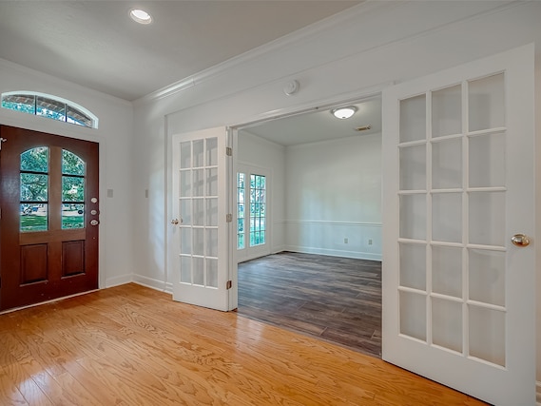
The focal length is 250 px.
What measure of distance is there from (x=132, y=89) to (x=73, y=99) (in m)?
0.72

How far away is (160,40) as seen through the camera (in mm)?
2400

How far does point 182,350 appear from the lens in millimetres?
2018

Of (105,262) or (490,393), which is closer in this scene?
(490,393)

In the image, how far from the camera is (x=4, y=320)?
8.39 ft

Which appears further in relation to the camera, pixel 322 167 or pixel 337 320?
pixel 322 167

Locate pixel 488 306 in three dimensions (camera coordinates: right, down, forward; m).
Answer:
(1.28, 0.61, 1.46)

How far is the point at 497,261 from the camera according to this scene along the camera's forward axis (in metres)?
1.48

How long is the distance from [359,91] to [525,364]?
78.9 inches

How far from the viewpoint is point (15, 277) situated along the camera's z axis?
2.82 meters

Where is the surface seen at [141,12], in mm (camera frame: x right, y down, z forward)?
(-1045, -1541, 2049)

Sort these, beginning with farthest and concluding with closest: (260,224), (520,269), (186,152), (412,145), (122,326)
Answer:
(260,224) > (186,152) > (122,326) > (412,145) > (520,269)

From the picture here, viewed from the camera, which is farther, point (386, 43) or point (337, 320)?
point (337, 320)

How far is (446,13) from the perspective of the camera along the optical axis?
66.5 inches

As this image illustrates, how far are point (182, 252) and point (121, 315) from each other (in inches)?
34.1

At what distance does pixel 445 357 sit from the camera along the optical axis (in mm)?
1583

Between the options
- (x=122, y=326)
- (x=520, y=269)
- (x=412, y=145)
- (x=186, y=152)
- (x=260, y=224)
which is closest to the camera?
(x=520, y=269)

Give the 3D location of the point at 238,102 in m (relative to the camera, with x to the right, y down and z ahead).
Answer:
(-0.35, -1.11, 2.76)

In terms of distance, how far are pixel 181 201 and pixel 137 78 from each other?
1608 millimetres

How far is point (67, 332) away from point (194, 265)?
1246 mm

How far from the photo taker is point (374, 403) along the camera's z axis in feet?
4.78

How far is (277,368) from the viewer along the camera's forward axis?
5.87 feet

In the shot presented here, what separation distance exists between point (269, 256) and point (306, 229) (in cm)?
117
